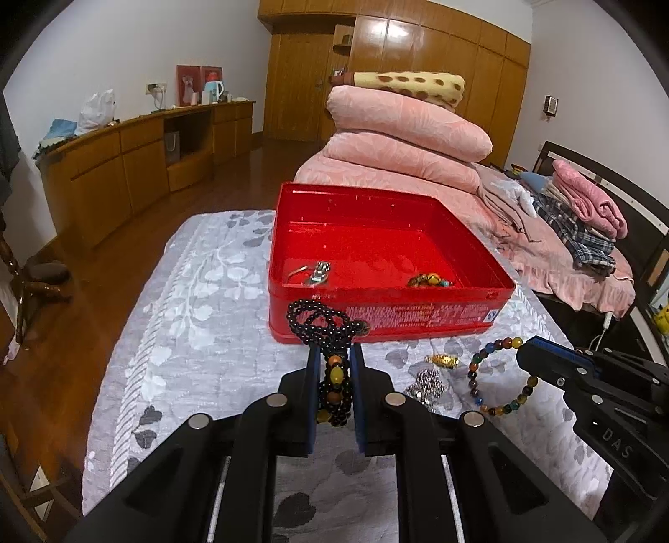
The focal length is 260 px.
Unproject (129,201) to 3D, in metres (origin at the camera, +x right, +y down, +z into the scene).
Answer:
(-1.227, -0.494, 1.109)

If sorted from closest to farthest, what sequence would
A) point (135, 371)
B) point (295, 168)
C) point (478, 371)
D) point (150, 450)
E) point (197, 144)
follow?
point (150, 450)
point (135, 371)
point (478, 371)
point (197, 144)
point (295, 168)

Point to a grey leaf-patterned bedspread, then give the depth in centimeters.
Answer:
(188,326), 21.4 centimeters

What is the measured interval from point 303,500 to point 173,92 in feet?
8.655

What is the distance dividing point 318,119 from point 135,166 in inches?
111.52

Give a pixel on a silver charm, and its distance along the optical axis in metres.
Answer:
(427, 384), 0.199 metres

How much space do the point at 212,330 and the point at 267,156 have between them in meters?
2.727

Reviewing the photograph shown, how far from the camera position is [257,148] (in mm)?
2761

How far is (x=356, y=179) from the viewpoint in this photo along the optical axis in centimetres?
78.1

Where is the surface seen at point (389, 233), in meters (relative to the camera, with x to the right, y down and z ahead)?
(0.087, -0.082, 0.400)

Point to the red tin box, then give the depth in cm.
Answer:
[443,322], 22.9 cm

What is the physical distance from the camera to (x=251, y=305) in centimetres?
24.8

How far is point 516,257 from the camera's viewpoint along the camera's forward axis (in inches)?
30.18

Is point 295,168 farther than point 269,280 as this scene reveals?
Yes

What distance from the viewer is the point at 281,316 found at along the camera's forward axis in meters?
0.198

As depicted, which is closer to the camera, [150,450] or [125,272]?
[150,450]

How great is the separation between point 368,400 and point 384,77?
1.051 m

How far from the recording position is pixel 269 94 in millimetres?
2979

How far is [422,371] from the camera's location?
21.1 cm

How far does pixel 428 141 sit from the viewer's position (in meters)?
0.791

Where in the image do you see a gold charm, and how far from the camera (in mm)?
(442, 360), 219 mm

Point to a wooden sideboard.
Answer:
(126,167)

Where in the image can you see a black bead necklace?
(322,320)
